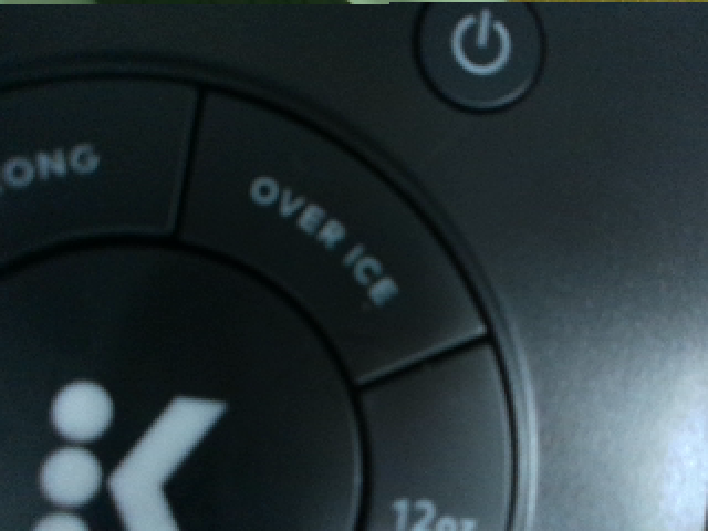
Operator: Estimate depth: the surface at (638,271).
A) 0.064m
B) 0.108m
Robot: A)
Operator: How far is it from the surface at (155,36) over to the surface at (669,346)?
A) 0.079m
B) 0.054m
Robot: B)
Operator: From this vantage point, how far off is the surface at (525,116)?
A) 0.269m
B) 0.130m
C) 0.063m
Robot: C)
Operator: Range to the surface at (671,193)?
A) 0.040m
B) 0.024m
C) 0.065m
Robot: C)
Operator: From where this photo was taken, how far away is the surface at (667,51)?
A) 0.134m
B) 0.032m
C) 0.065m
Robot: C)
